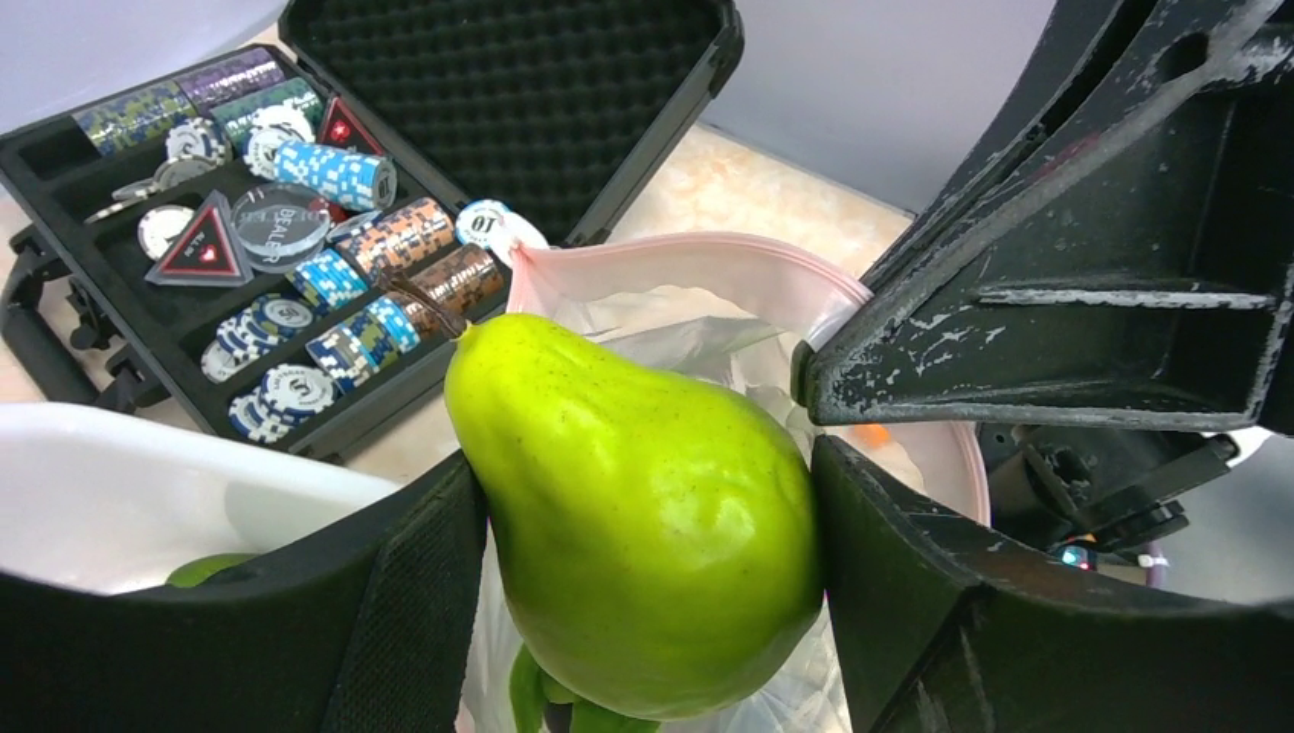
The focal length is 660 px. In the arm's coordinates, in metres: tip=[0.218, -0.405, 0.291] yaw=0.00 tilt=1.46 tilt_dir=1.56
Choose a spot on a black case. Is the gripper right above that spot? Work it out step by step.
Black case: pixel (527, 103)
Spot straight below the gripper: (657, 452)
Error right in the picture ≈ -0.078 m
Error up in the picture ≈ 0.357 m
Picture right, in the arm's axes = (cos(yaw), sin(yaw)) = (cos(0.00), sin(0.00)) = (1.000, 0.000)
Picture up, in the arm's axes = (-sin(yaw), cos(yaw)) = (0.000, 1.000)
Move = error right × picture right + error up × picture up = -0.078 × (1.000, 0.000) + 0.357 × (0.000, 1.000) = (-0.078, 0.357) m
Goal = tip + move = (0.218, -0.405) + (-0.078, 0.357) = (0.140, -0.048) m
Length of the move = √((-0.078)² + 0.357²) = 0.365 m
Lined up (within 0.02 m)? 0.365 ≥ 0.02, so no
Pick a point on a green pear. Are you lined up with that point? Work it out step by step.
Green pear: pixel (644, 474)
Spot straight below the gripper: (657, 452)
Error right in the picture ≈ -0.006 m
Error up in the picture ≈ -0.019 m
Picture right, in the arm's axes = (cos(yaw), sin(yaw)) = (cos(0.00), sin(0.00)) = (1.000, 0.000)
Picture up, in the arm's axes = (-sin(yaw), cos(yaw)) = (0.000, 1.000)
Move = error right × picture right + error up × picture up = -0.006 × (1.000, 0.000) + (-0.019) × (0.000, 1.000) = (-0.006, -0.019) m
Goal = tip + move = (0.218, -0.405) + (-0.006, -0.019) = (0.212, -0.424) m
Length of the move = √((-0.006)² + (-0.019)²) = 0.01992 m
Lined up (within 0.02 m)? 0.01992 < 0.02, so yes
